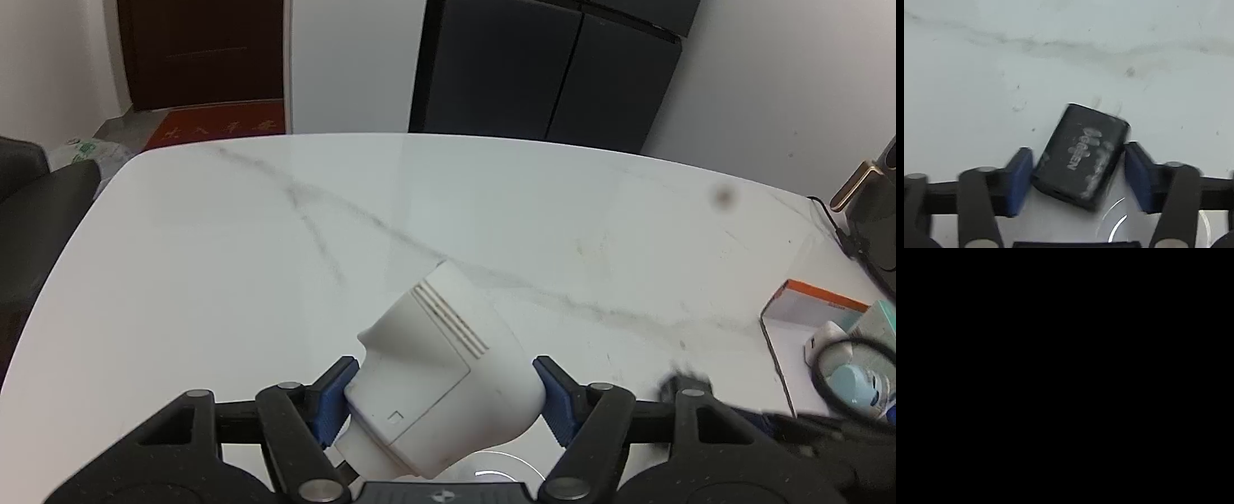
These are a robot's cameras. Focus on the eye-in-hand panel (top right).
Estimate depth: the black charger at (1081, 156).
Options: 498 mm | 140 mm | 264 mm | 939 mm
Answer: 140 mm
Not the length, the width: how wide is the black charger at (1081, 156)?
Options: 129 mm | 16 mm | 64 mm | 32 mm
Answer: 32 mm
